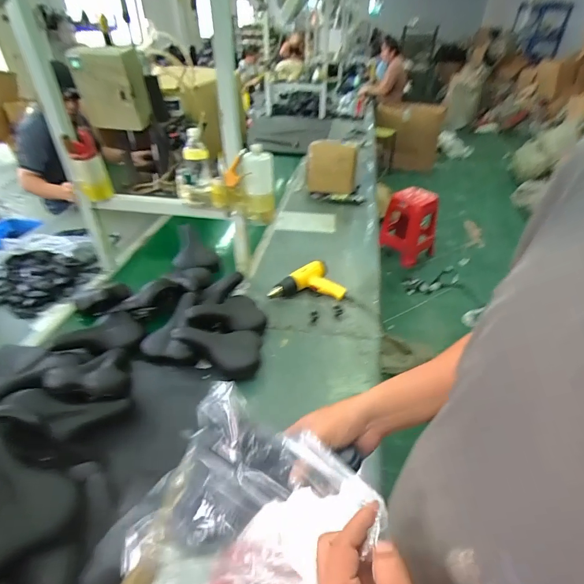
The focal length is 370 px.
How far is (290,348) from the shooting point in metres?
1.185

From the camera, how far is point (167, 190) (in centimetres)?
218.4

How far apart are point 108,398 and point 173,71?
195.3cm

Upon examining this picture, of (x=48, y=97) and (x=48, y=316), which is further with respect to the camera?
(x=48, y=316)

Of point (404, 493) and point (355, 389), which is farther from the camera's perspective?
point (355, 389)

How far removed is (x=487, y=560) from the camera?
8.57 inches

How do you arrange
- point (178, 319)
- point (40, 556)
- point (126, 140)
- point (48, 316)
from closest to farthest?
point (40, 556), point (178, 319), point (48, 316), point (126, 140)

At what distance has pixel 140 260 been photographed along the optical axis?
7.466 feet

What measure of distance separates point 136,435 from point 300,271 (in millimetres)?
816

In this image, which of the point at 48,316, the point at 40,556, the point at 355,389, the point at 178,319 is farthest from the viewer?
the point at 48,316

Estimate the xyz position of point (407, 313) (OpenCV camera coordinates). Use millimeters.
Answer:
(843, 159, 2606)

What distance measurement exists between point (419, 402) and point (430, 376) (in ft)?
0.125

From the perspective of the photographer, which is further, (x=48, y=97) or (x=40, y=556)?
(x=48, y=97)

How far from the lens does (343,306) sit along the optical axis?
1.325 meters

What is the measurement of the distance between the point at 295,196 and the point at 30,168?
4.617 ft

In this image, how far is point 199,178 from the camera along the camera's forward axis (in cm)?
125.3

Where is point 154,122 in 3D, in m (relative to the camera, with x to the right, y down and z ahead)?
(-0.696, -0.859, 1.991)

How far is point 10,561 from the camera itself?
571 mm

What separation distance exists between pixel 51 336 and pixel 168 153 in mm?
1261

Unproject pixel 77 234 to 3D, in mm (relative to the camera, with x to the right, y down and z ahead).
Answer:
(-954, -253, 1731)

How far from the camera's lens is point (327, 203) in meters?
2.247

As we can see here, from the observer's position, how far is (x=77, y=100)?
6.516 feet

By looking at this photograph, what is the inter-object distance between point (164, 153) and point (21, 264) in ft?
3.187
